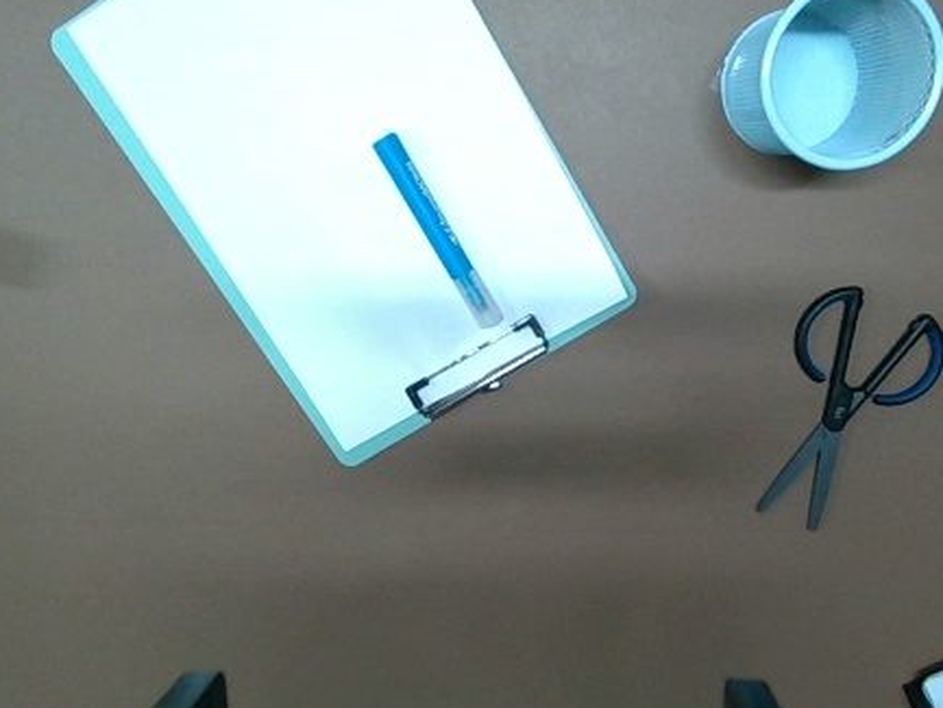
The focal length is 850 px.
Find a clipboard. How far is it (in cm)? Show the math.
Location: (308, 29)
Edges: (192, 247), (504, 60)
Size in pixels = √((504 - 192)² + (247 - 60)²) = 364 px
True size ≈ 22.0 cm
Distance from the camera = focal length × true size / size in pixels = 850 × 22.0 / 364 = 51.4 cm
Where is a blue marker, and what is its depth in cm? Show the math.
Location: (390, 149)
Edges: (383, 137), (493, 325)
Size in pixels = √((493 - 383)² + (325 - 137)²) = 218 px
True size ≈ 12.9 cm
Distance from the camera = focal length × true size / size in pixels = 850 × 12.9 / 218 = 50.3 cm
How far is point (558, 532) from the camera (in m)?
0.569
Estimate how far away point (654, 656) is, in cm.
59.5
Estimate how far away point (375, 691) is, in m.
0.601
